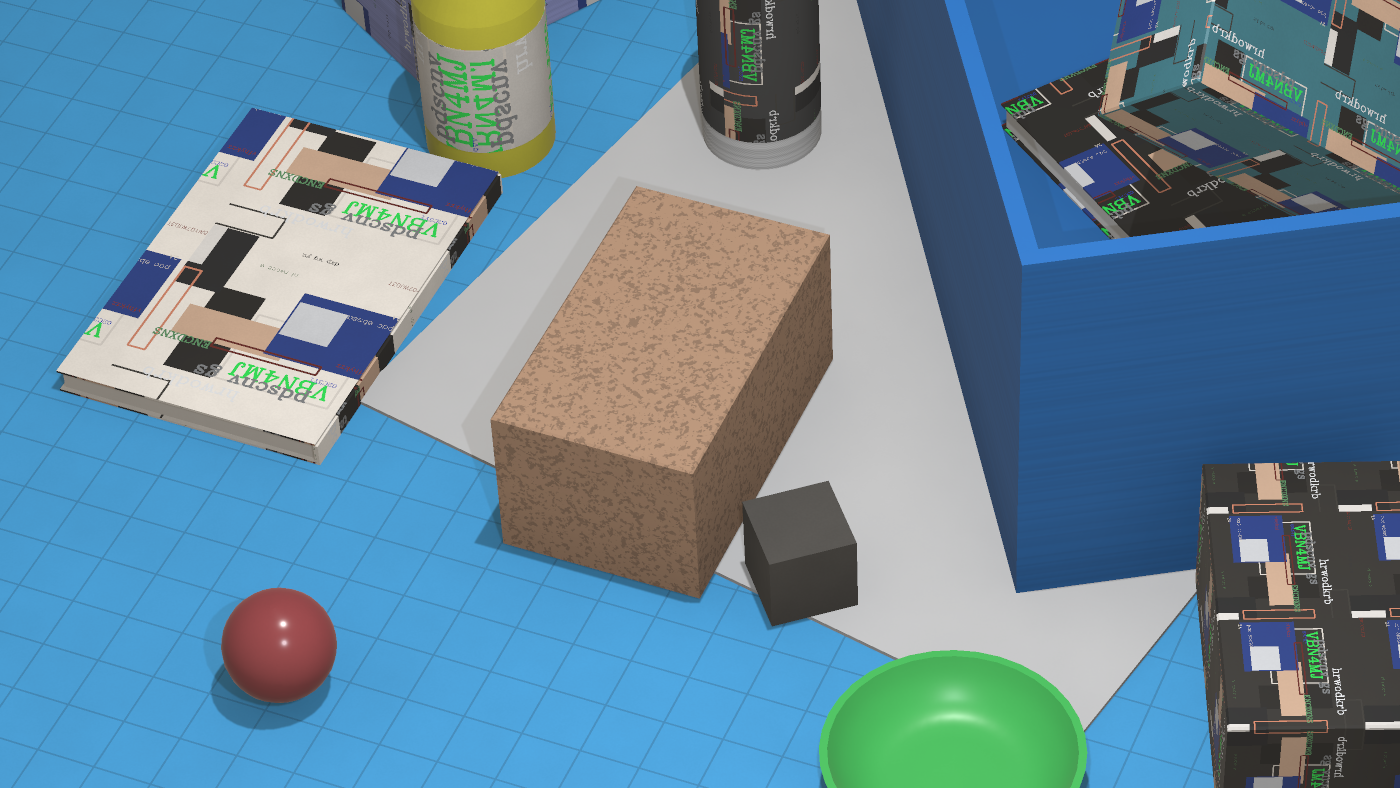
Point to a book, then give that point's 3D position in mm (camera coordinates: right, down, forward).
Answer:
[282,285], at (-170, -44, 1757)

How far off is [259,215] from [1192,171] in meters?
0.385

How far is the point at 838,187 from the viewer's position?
5.906 ft

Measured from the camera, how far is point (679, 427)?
1606 millimetres

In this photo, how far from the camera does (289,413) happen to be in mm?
1704

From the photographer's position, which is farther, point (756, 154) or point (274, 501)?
point (756, 154)

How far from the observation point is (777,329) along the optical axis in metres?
1.645

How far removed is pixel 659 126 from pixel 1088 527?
0.317 metres

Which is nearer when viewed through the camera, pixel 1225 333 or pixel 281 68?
pixel 1225 333

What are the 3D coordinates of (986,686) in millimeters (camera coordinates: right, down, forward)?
(105, 107, 1586)

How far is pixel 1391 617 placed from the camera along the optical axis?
60.32 inches

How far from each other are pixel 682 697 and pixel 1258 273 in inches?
10.52

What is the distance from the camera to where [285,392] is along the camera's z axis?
5.619 ft

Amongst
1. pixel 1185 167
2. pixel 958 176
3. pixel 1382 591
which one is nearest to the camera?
pixel 1382 591

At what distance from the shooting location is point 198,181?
1.804m

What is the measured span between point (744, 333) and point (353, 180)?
0.237 m

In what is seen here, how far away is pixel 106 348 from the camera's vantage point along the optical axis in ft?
5.691

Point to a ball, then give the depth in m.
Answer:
[279, 645], 1.582 m

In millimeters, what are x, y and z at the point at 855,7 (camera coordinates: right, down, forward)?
(68, -169, 1883)
